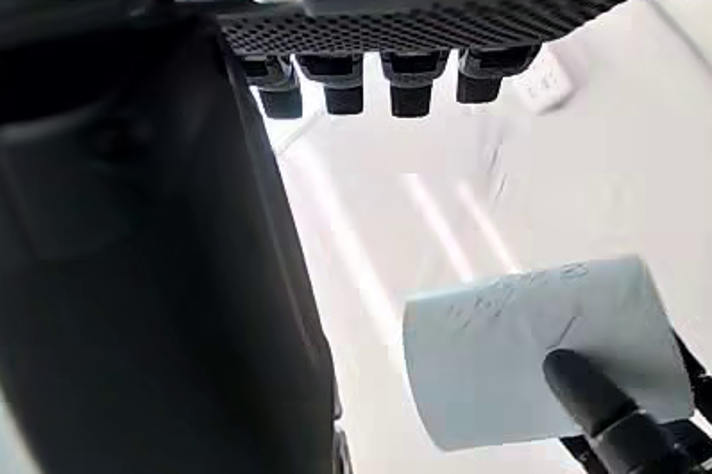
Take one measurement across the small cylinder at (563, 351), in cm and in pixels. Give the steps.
Real size: about 11.1 cm
Edges: (408, 375), (673, 335)
Size in pixels = sqrt((673 - 408)^2 + (375 - 335)^2) = 268 px
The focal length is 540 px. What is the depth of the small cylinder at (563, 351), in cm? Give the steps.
Depth = focal length * real size / size in pixels = 540 * 11.1 / 268 = 22.4 cm
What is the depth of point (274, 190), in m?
0.068
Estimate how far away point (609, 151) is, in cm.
77.9
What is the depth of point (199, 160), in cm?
5.3
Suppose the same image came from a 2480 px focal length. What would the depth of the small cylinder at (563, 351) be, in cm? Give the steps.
Depth = focal length * real size / size in pixels = 2480 * 11.1 / 268 = 102.7 cm
